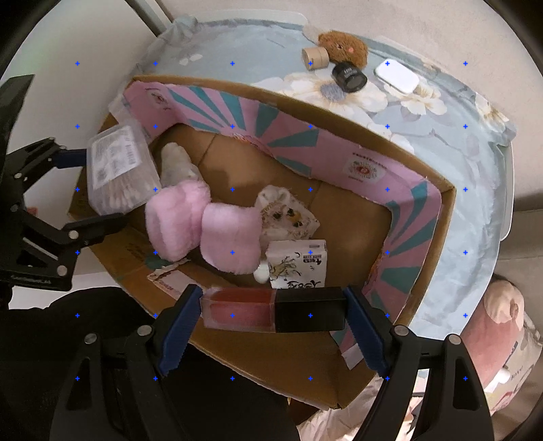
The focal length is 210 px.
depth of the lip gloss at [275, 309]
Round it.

About 10 cm.

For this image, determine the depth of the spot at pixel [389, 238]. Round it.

17 cm.

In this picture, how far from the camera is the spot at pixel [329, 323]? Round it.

Maybe 10 cm.

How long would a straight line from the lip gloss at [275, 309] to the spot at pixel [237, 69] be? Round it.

roughly 31 cm

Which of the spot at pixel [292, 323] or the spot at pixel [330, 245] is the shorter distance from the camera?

The spot at pixel [292, 323], by the look of it.

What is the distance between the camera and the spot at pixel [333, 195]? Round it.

The depth is 20 cm.

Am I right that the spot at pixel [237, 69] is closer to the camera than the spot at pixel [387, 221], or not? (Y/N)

N

